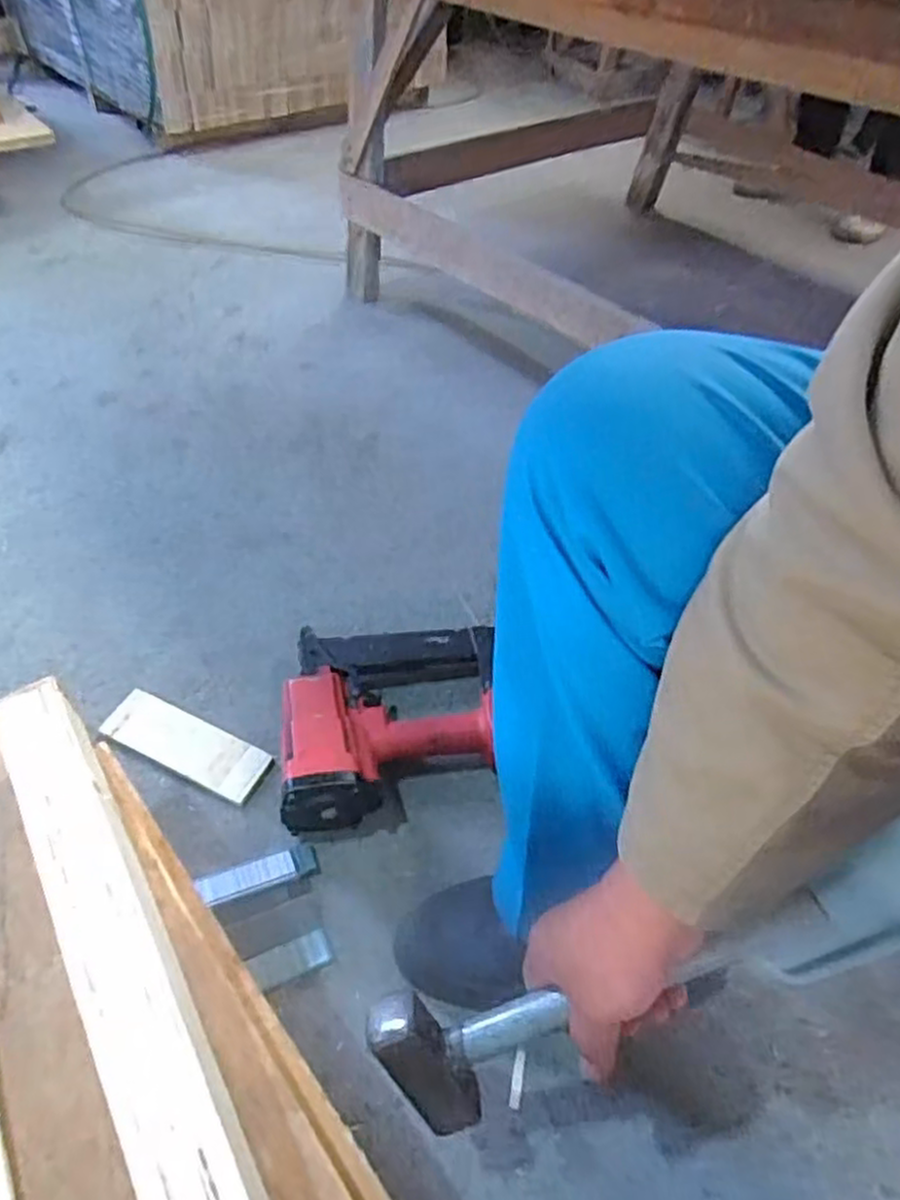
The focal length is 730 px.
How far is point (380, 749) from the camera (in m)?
0.733
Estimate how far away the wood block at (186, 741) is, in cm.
77.4
